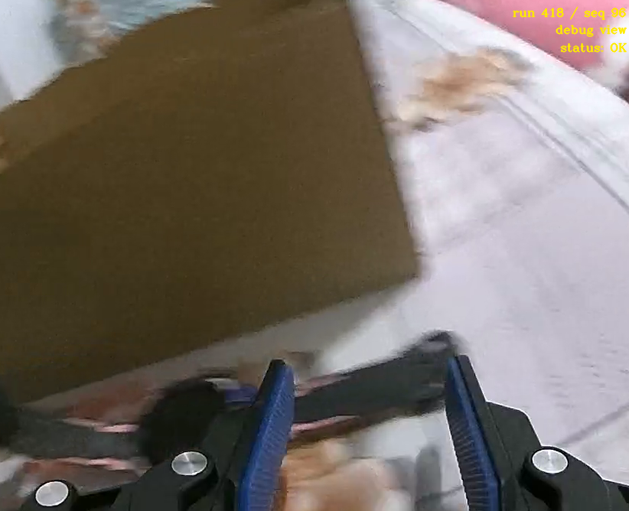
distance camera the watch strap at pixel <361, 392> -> 155 millimetres
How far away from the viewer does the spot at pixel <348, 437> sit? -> 153 millimetres
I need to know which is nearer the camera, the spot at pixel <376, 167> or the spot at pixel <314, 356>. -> the spot at pixel <376, 167>
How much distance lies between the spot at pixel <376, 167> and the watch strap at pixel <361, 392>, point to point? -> 77 millimetres
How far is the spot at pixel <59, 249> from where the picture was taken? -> 158 millimetres
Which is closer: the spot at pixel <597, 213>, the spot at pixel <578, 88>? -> the spot at pixel <597, 213>
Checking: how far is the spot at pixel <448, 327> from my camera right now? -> 169 millimetres
